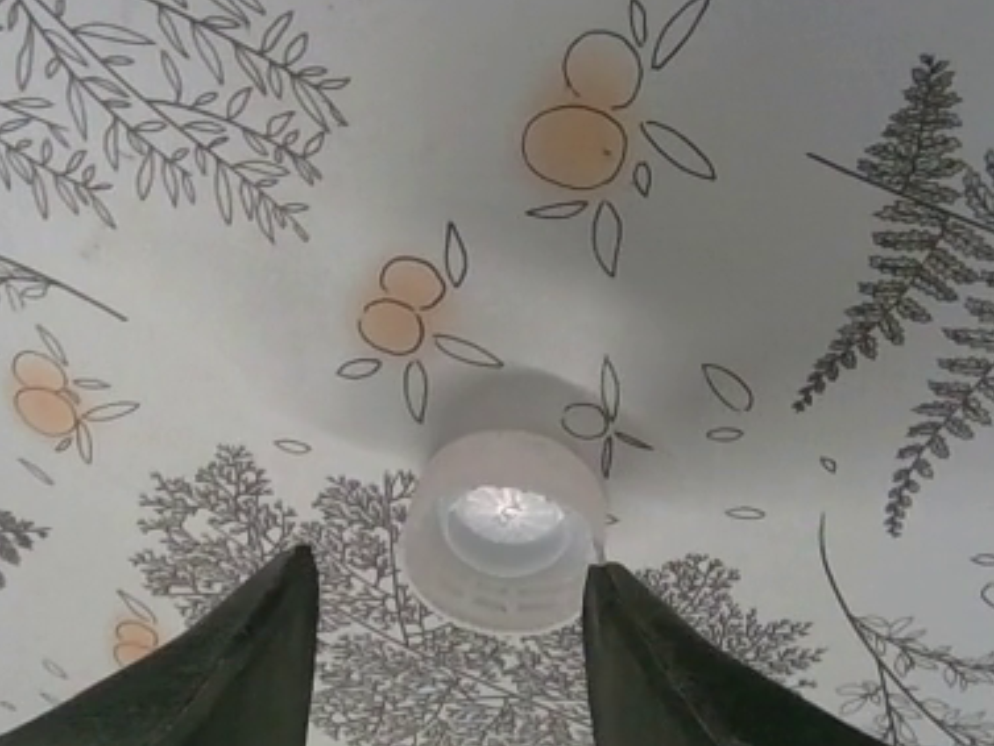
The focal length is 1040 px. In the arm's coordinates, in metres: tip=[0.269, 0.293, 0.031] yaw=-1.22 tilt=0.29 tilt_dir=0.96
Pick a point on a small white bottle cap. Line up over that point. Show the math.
Small white bottle cap: at (510, 528)
Spot straight below the gripper: (467, 507)
Offset right in the image ≈ 0.007 m
Offset up in the image ≈ -0.005 m
Image right, in the arm's axes = (cos(yaw), sin(yaw)) = (cos(-1.22), sin(-1.22)) = (0.344, -0.939)
Image up, in the arm's axes = (-sin(yaw), cos(yaw)) = (0.939, 0.344)
Move = offset right * image right + offset up * image up = 0.007 * (0.344, -0.939) + (-0.005) * (0.939, 0.344) = (-0.002, -0.008) m
Goal = tip + move = (0.269, 0.293) + (-0.002, -0.008) = (0.267, 0.285) m
Distance to move = sqrt((-0.002)^2 + (-0.008)^2) = 0.008 m
Already lined up (within 0.02 m)? 0.008 < 0.02, so yes
